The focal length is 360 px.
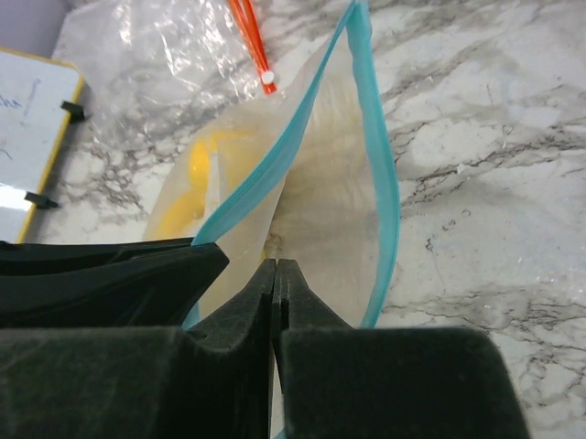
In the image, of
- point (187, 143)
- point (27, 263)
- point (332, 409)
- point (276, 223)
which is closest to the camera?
point (332, 409)

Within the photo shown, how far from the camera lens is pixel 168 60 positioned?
50.5 cm

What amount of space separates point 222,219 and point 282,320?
3.50 inches

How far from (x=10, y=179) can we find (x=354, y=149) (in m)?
0.501

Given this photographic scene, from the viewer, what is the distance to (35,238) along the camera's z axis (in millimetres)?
533

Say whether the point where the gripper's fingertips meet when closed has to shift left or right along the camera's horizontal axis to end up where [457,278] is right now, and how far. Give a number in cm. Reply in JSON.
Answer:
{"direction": "right", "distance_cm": 12.5}

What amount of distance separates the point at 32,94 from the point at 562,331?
0.700 metres

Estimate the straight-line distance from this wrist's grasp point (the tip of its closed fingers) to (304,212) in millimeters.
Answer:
187

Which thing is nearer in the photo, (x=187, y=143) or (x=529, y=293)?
(x=529, y=293)

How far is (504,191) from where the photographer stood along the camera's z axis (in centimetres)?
26.1

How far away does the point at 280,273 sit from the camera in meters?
0.124

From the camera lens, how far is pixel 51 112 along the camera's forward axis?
0.538m

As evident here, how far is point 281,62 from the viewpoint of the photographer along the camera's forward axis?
1.317 ft

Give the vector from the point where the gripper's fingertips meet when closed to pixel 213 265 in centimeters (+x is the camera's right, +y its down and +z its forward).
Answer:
(-3.1, 0.2, 1.7)

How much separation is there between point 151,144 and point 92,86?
0.221m

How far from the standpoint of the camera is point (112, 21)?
2.026ft

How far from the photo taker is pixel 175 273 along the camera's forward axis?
151 mm

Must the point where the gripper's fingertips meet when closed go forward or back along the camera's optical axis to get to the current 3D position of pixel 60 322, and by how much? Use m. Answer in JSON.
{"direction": "back", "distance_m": 0.032}

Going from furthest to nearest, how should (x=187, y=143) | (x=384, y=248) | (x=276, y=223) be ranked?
(x=187, y=143), (x=276, y=223), (x=384, y=248)

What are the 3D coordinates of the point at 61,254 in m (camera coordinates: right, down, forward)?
(-0.087, 0.013, 0.133)

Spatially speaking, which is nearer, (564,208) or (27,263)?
(27,263)

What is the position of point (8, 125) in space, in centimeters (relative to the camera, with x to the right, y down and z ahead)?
(-42.5, -14.2, 52.9)

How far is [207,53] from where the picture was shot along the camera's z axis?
0.468 metres

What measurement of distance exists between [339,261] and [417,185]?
0.090 m

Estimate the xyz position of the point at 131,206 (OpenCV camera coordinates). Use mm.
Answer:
(-206, -19, 453)

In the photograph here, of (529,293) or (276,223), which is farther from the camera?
(276,223)
